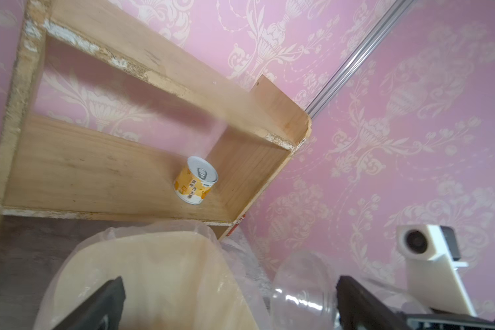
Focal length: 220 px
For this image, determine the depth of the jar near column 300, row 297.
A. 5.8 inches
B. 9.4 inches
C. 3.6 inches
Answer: A
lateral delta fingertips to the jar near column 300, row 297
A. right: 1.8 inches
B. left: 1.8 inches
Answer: A
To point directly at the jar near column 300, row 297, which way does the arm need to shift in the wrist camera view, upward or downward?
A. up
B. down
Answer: B
